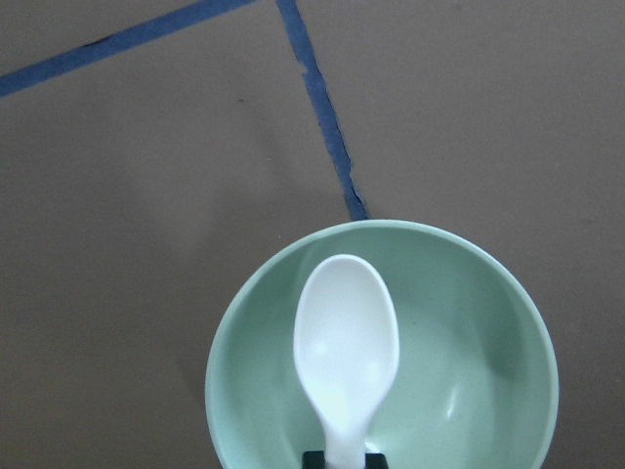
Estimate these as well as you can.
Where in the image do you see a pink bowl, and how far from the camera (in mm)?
can't see any pink bowl
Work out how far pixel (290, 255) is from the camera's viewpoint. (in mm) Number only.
177
